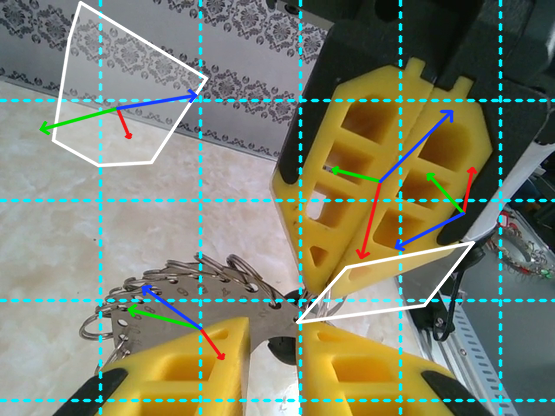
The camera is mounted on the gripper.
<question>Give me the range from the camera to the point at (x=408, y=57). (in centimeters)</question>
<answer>7.3 cm.</answer>
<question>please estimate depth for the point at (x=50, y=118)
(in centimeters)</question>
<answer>51.7 cm.</answer>
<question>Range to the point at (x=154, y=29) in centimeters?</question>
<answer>58.3 cm.</answer>
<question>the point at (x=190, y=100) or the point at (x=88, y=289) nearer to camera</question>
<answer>The point at (x=88, y=289).</answer>
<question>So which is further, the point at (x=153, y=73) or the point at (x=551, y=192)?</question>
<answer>The point at (x=551, y=192).</answer>
